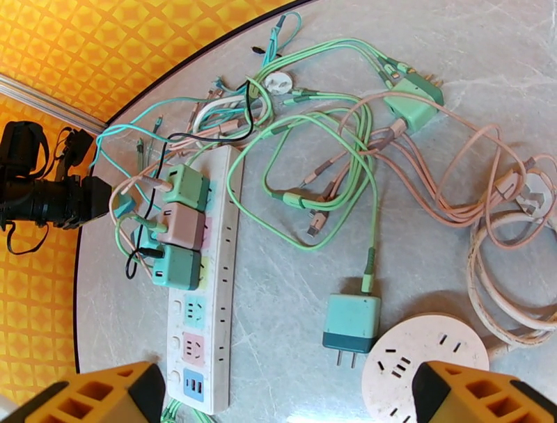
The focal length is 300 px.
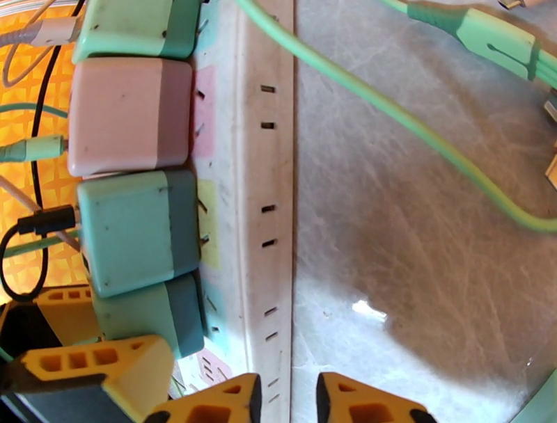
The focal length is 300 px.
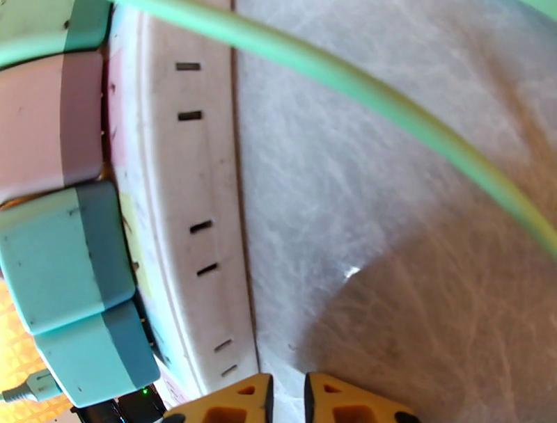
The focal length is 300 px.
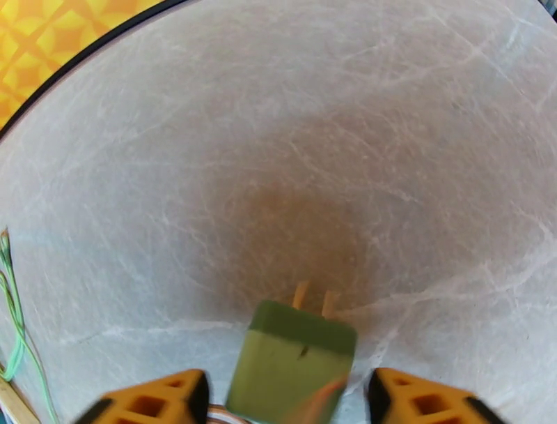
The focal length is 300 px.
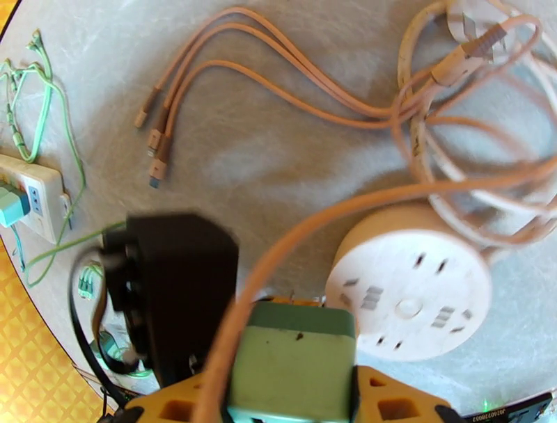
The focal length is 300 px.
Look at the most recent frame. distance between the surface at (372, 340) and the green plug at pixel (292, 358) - 0.086 m.
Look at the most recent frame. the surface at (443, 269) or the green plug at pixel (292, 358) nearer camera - The green plug at pixel (292, 358).
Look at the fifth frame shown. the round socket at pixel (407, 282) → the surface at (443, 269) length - 0.020 m.
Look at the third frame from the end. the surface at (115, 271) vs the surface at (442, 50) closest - The surface at (442, 50).
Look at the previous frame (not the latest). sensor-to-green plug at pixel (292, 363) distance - 0.097 m.
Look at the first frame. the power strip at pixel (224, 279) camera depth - 0.296 m.
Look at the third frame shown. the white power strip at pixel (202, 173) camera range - 0.074 m.
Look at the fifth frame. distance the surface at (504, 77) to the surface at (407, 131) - 0.072 m.
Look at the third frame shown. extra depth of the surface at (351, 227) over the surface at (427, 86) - 0.021 m.
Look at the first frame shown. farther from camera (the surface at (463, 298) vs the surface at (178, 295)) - The surface at (178, 295).
